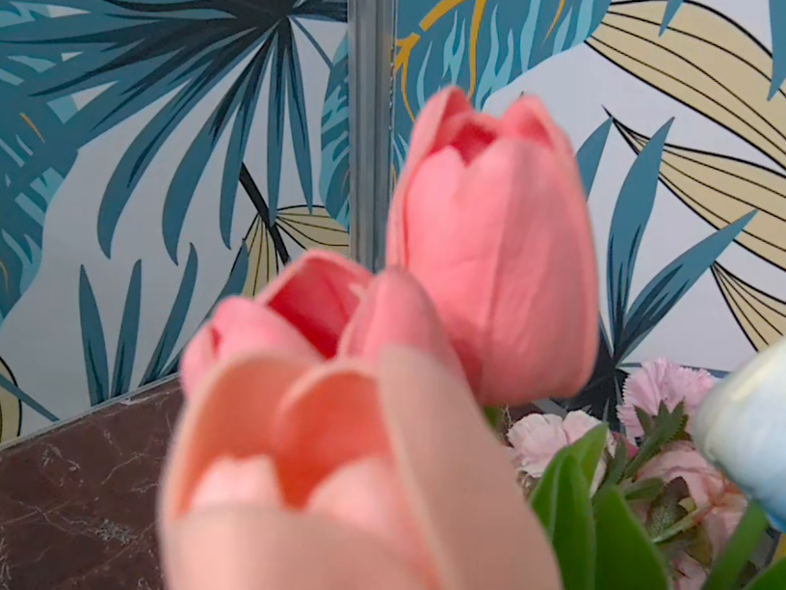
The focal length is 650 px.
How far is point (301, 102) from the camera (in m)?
0.62
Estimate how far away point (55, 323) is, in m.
0.56
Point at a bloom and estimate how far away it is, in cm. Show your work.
Pixel: (667, 385)
Endpoints: (618, 412), (707, 372)
Span in pixels = √((707 - 618)² + (412 - 372)²) = 98 px
Actual span ≈ 6.1 cm
Distance = focal length · actual span / span in pixels = 650 · 6.1 / 98 = 40.5 cm
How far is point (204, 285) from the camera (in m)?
0.64
